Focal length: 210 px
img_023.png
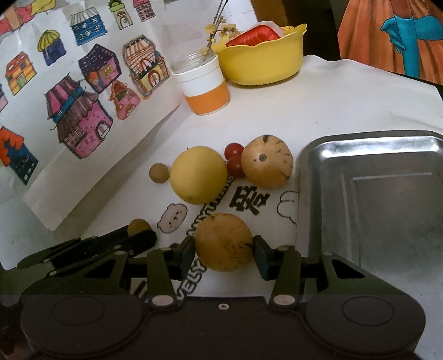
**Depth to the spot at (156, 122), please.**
around 32.4cm

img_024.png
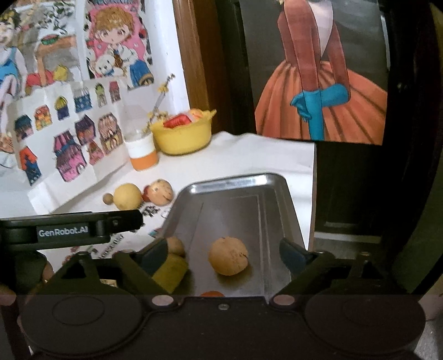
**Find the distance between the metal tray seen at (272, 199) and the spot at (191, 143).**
around 32.9cm

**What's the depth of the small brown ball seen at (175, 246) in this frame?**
around 26.8cm

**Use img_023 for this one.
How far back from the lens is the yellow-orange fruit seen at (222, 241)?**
around 12.7cm

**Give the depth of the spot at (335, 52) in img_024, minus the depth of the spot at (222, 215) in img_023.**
44.8cm

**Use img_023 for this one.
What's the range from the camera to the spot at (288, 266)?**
around 7.8cm

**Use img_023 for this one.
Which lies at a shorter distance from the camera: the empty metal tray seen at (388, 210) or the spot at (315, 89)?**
the empty metal tray seen at (388, 210)

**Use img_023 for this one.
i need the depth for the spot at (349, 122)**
around 23.1cm

